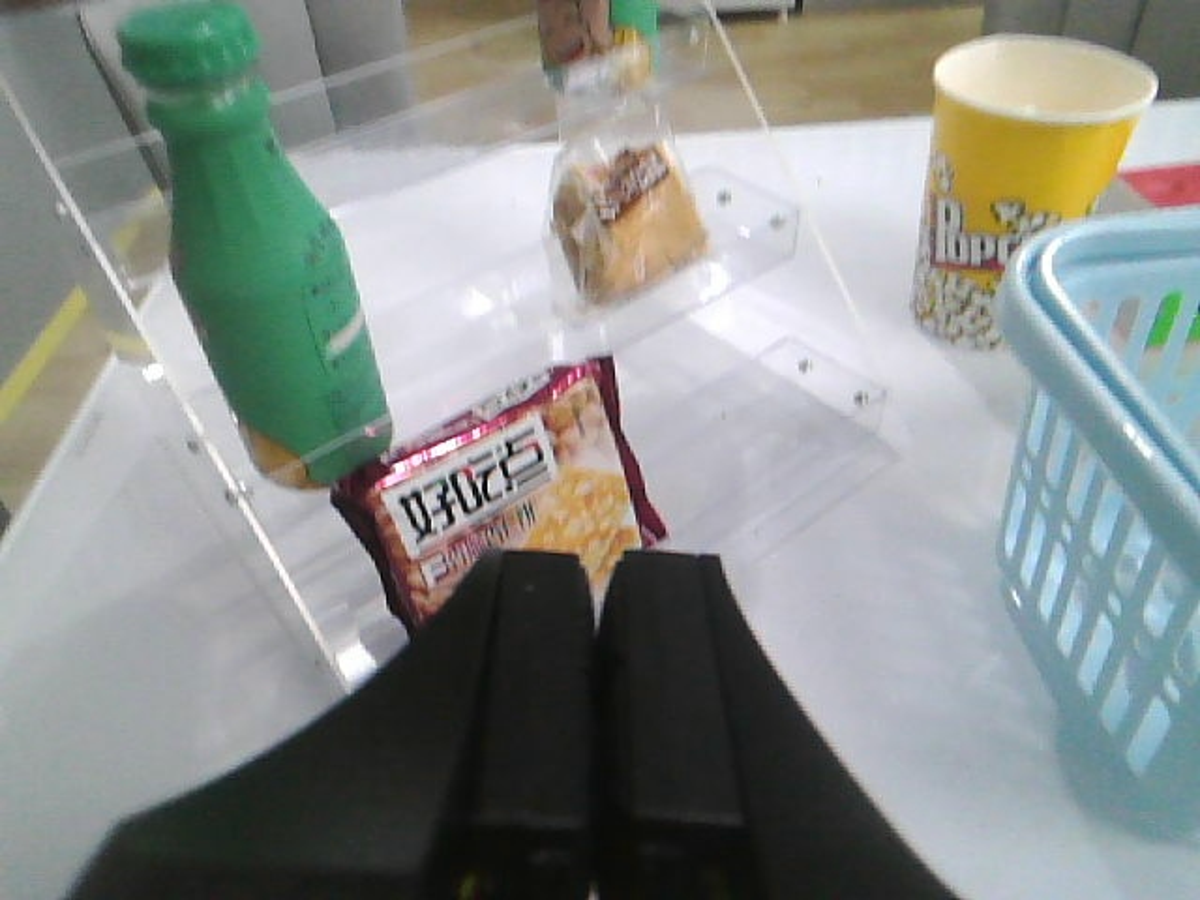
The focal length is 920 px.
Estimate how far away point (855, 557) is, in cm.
49.6
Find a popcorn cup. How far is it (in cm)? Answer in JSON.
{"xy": [1052, 167], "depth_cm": 51.3}
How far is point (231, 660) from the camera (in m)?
0.47
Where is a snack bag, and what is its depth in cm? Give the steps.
Position in the image: (535, 469)
Endpoints: (384, 584), (629, 450)
Apparent size = √((629 − 384)² + (584 − 450)²) = 279 px
Physical size ≈ 13.0 cm
Depth = focal length × physical size / apparent size = 920 × 13.0 / 279 = 42.9 cm
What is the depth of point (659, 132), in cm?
49.7
